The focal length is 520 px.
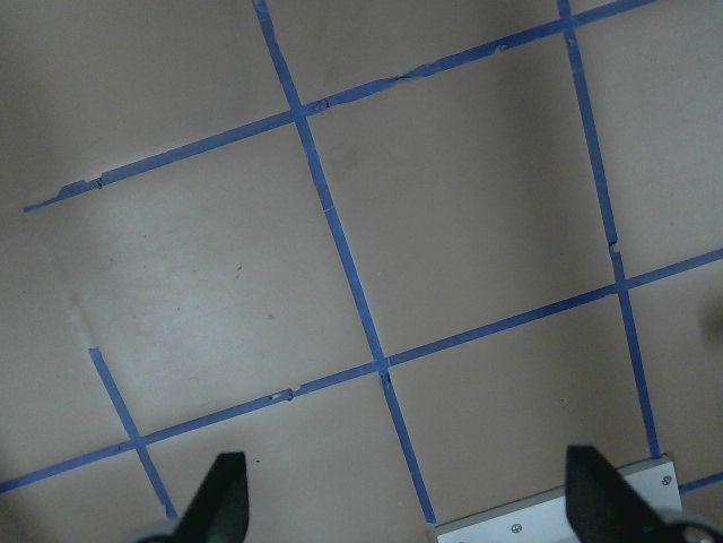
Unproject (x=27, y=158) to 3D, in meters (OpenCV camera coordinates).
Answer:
(-0.285, -0.091, 0.435)

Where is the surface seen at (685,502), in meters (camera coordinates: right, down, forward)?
(0.337, 0.250, 0.552)

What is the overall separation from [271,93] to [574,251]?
11.96 inches

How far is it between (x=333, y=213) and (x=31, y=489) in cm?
40.0

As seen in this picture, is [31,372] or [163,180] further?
[31,372]

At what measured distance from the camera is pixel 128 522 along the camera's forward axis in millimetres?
519

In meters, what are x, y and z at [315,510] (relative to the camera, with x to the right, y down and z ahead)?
(-0.053, 0.245, 0.528)

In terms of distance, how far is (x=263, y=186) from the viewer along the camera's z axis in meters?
0.45

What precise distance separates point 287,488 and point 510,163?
0.38m

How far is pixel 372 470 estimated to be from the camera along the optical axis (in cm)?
52.1

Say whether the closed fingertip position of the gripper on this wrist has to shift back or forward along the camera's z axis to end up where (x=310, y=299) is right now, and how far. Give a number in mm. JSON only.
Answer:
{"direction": "forward", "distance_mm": 318}

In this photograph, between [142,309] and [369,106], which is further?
[142,309]

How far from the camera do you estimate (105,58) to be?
42.1 centimetres

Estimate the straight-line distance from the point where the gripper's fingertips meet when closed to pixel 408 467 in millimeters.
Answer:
391

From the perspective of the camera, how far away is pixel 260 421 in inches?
19.76

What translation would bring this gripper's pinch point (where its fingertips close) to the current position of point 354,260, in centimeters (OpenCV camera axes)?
(-2.4, -6.7, 31.2)

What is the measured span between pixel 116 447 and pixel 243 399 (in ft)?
0.43

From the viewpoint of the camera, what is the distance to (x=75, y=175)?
441 mm

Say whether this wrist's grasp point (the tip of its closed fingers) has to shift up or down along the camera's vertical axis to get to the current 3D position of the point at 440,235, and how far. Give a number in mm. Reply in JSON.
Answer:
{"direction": "up", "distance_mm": 89}

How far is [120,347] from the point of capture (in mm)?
477

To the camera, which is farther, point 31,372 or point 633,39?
point 31,372

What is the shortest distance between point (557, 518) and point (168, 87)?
1.820 feet

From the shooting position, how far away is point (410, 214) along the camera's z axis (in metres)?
0.47

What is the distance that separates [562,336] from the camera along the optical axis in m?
0.50

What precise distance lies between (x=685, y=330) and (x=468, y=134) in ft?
0.95
